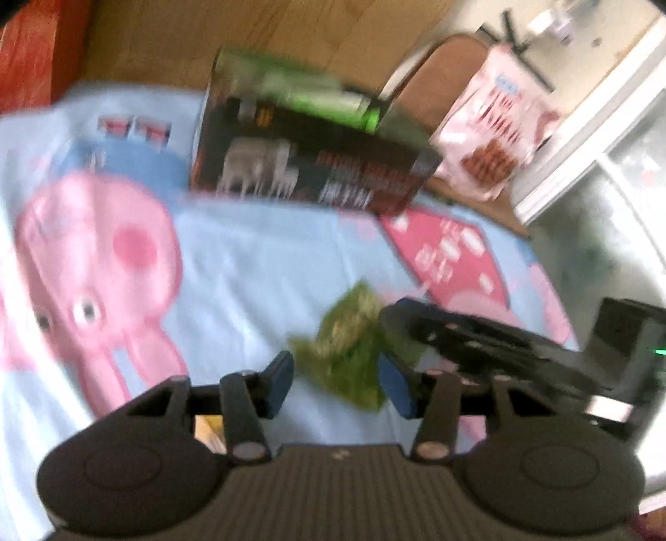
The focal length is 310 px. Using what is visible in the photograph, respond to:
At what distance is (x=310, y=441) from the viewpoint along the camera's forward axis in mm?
151

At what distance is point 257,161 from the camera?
0.20 metres

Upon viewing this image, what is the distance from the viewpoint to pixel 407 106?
0.41 meters

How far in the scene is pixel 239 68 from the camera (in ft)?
0.74

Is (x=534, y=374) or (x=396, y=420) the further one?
(x=396, y=420)

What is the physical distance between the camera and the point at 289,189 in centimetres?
22.9

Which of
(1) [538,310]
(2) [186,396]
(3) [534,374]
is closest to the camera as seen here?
(2) [186,396]

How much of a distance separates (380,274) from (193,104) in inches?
10.56

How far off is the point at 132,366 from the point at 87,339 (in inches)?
1.18

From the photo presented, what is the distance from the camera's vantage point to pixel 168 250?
169 millimetres

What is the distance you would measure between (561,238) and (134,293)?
2.357ft

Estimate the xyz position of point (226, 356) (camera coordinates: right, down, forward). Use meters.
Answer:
(-0.061, 0.038, 0.155)

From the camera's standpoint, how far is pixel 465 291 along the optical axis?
0.30m

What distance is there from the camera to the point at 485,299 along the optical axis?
0.31 m

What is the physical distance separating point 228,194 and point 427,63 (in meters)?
0.35

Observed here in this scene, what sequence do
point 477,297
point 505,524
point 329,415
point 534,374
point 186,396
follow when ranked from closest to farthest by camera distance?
point 505,524
point 186,396
point 534,374
point 329,415
point 477,297

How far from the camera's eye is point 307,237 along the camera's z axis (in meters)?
0.23

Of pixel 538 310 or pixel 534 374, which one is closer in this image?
pixel 534 374

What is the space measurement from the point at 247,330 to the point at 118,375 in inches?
3.06

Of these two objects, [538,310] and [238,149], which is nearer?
[238,149]

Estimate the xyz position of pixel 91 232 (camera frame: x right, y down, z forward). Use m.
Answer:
(-0.155, -0.034, 0.144)

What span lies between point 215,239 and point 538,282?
0.48 m

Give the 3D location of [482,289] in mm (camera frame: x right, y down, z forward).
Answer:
(158, 3, 321)
